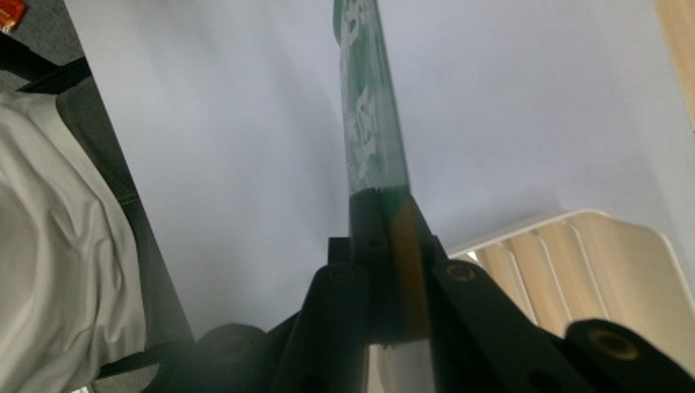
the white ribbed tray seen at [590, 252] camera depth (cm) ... 30
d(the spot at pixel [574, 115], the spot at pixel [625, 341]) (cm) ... 32
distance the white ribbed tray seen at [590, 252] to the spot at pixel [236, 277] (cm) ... 32
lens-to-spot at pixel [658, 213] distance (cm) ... 32
